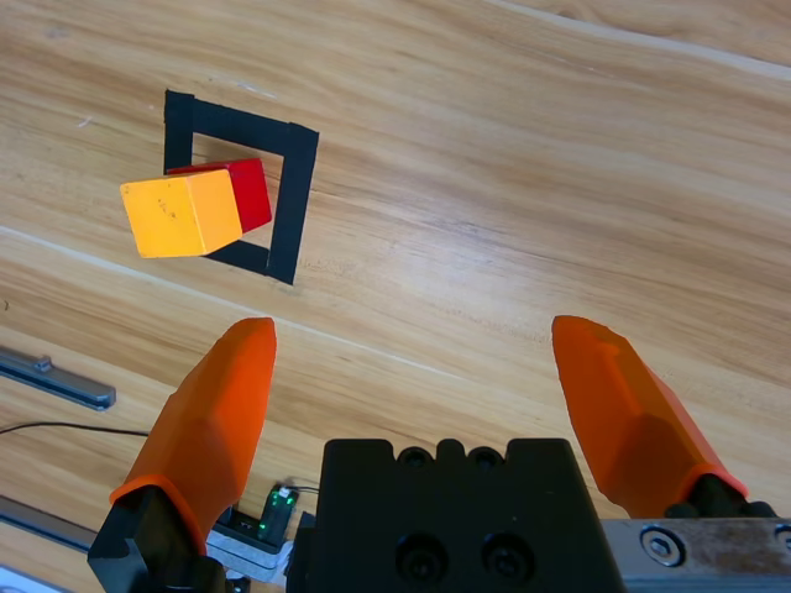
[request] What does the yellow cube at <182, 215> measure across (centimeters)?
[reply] Approximately 5.3 centimeters.
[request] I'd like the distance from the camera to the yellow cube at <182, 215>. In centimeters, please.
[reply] Somewhere near 23.9 centimeters.
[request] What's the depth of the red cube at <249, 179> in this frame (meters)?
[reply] Approximately 0.286 meters.
